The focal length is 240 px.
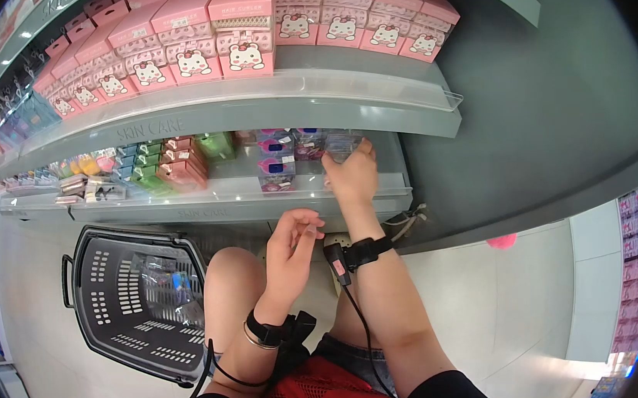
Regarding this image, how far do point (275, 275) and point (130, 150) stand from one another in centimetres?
41.8

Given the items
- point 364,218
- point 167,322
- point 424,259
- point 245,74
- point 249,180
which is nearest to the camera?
point 245,74

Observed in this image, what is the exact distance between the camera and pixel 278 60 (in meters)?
0.337

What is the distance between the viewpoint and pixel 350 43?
331 millimetres

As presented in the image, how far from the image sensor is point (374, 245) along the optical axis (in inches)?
13.17

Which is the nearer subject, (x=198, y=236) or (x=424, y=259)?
(x=198, y=236)

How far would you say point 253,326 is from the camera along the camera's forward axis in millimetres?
293

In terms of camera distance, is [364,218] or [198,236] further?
[198,236]

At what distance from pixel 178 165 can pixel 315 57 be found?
1.028 ft

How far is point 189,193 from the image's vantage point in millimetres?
483

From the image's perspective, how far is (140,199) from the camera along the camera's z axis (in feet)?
1.499

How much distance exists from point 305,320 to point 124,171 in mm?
452

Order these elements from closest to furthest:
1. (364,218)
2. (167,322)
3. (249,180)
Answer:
(364,218), (249,180), (167,322)

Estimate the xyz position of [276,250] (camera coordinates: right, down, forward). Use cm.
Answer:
(-5.4, 6.6, 29.9)

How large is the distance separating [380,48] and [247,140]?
0.357 meters

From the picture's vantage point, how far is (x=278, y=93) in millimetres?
311

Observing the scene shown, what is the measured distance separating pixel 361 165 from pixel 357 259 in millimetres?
152

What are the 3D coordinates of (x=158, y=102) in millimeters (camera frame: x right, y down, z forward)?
(-244, -150, 280)

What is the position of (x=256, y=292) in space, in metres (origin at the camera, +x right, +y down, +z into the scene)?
(-0.096, 0.146, 0.338)

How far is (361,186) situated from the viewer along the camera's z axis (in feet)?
1.235

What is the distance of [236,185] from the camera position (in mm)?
490

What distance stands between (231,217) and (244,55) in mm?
368
